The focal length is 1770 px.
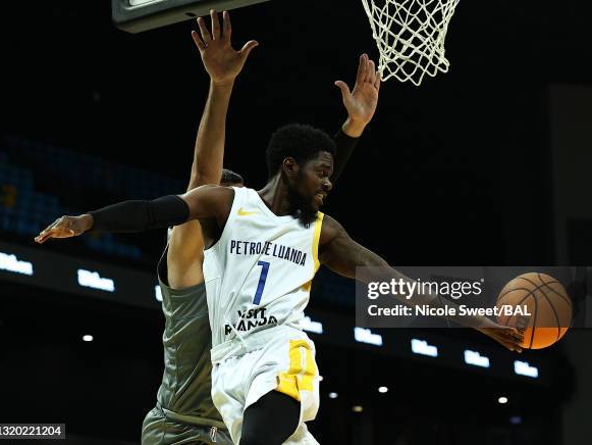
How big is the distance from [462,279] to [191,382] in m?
19.4

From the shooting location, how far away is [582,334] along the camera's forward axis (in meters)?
25.5

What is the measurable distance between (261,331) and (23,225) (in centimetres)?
1324

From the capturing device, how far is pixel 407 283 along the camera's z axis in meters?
5.32

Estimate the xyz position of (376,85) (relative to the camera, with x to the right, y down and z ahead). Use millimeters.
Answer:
(330, -563, 7253)

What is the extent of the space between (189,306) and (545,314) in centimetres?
332

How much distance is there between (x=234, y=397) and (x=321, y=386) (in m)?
18.7

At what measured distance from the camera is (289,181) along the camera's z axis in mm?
5549

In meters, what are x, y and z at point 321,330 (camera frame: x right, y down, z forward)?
(0.31, 1.30, 21.30)

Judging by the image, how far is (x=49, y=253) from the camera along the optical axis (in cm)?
1785

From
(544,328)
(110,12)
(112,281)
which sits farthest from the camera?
(110,12)

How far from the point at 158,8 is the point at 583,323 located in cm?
1814

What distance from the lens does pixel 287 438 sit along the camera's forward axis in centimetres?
501

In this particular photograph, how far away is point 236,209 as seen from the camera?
5.40 m

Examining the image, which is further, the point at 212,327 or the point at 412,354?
the point at 412,354

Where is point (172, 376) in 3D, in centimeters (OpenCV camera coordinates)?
(-45, 56, 647)

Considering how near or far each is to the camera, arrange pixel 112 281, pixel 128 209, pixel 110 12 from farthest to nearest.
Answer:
pixel 110 12
pixel 112 281
pixel 128 209

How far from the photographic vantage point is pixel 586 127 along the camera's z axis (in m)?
25.6

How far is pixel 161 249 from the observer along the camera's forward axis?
21.7 m

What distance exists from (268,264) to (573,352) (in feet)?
67.7

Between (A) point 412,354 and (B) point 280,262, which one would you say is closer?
(B) point 280,262

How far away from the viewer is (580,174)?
25.4 meters
